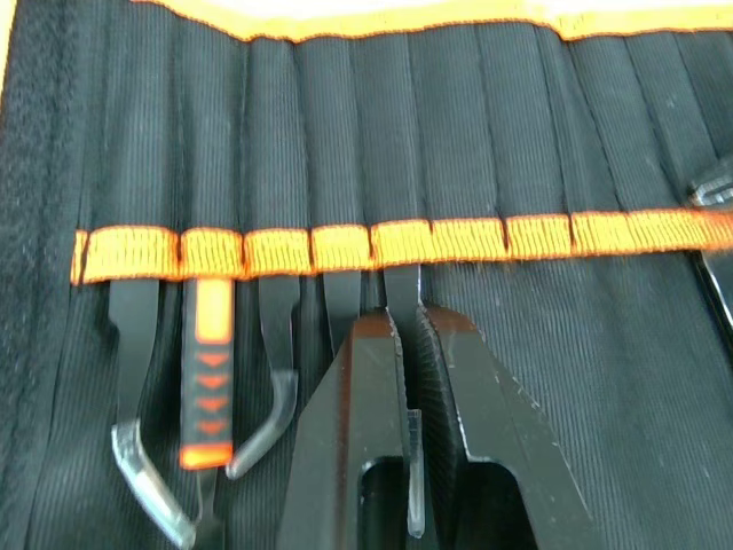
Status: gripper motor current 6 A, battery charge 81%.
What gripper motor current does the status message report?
6 A
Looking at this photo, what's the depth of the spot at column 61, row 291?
3.6 inches or so.
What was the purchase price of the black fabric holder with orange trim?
The price of the holder cannot be determined from the photo.
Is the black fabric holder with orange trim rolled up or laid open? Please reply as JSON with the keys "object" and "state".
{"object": "black fabric holder", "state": "laid open"}
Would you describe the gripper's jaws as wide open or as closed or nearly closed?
The gripper's jaws are closed or nearly closed.
